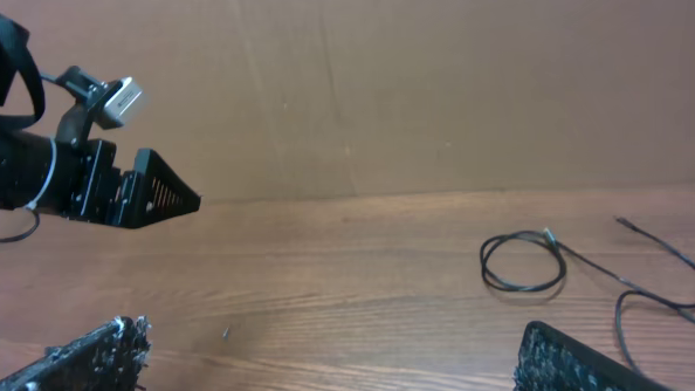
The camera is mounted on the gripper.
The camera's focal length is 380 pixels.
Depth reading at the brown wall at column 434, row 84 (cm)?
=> Approx. 65.0 cm.
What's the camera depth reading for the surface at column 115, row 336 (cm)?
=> Approx. 8.0 cm.
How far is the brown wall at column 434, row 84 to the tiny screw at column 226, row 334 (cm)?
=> Approx. 53.7 cm.
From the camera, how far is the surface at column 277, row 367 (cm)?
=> Approx. 54.3 cm.
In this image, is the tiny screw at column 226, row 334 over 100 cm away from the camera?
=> No.
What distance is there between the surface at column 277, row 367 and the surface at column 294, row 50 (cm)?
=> Approx. 50.8 cm.
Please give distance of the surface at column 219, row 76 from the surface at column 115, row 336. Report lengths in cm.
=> Approx. 69.7 cm.
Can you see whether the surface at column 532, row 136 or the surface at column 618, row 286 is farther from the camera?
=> The surface at column 532, row 136.
